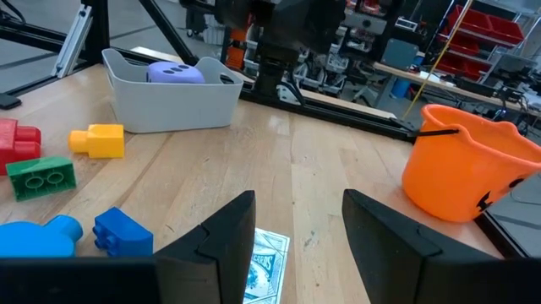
Does the orange block at (x=98, y=142) fall inside the right half of the frame?
A) yes
B) no
Answer:
B
If the camera were level and pointing due south, would the orange block at (x=98, y=142) be toward the west or east?
A) west
B) east
Answer:
B
Which half, bottom or top, does the blue block at (x=122, y=236) occupy after the frame is given a three-quarter turn clockwise?
A) top
B) bottom
Answer:
B
If two balls were rolled at equal speed straight from the camera, one to the blue block at (x=122, y=236) and one to the orange block at (x=98, y=142), which object would be hit first, the orange block at (x=98, y=142) or the blue block at (x=122, y=236)?
A) the orange block
B) the blue block
Answer:
B
